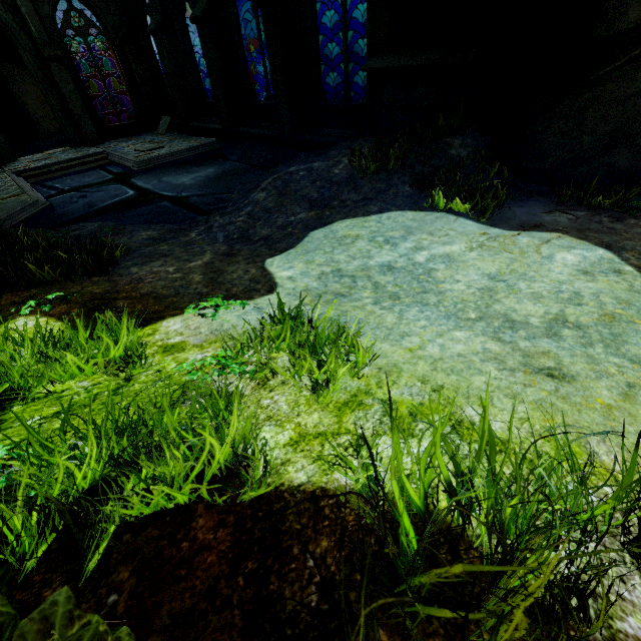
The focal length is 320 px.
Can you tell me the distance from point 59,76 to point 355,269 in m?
15.3

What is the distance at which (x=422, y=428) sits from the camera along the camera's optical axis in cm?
176

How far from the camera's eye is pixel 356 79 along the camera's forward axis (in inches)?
776

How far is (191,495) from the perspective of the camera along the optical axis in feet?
4.44

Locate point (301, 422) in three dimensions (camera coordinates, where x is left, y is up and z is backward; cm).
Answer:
(11, -58, -183)

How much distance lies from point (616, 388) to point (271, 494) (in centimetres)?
216

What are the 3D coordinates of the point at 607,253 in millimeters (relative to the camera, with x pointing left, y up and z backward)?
(-3256, 756, -3637)

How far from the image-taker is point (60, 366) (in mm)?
2029

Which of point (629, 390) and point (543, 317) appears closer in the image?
point (629, 390)

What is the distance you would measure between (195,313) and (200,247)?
244cm

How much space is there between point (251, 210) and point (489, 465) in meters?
6.18

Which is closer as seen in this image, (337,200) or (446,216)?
(446,216)

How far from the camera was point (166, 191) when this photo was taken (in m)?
8.59

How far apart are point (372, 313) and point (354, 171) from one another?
4.17 meters

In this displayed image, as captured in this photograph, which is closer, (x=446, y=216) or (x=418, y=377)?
(x=418, y=377)

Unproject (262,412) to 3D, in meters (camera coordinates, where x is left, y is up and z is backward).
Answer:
(0.35, -0.55, -1.93)

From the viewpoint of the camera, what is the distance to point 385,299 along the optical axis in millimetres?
3541

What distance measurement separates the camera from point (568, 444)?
46.2 inches

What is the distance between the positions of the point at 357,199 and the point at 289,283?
9.06 ft

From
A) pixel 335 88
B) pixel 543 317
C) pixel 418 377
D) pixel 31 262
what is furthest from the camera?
pixel 335 88

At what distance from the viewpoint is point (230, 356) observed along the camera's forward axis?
234 centimetres

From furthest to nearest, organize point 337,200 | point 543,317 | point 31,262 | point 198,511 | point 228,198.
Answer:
point 228,198
point 337,200
point 31,262
point 543,317
point 198,511

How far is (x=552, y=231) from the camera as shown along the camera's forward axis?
4211 mm
